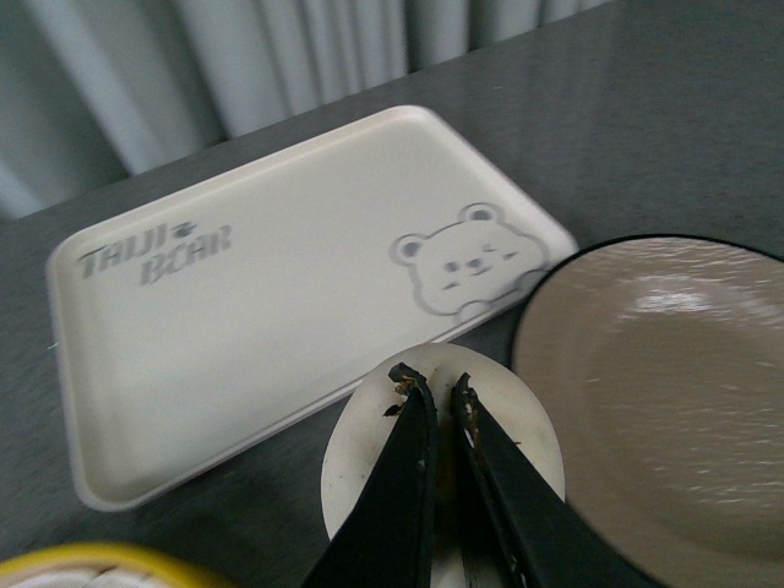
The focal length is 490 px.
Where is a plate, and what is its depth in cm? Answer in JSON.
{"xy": [218, 311], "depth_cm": 38.6}
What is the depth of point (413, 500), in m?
0.067
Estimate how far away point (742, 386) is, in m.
0.289
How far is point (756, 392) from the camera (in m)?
0.286
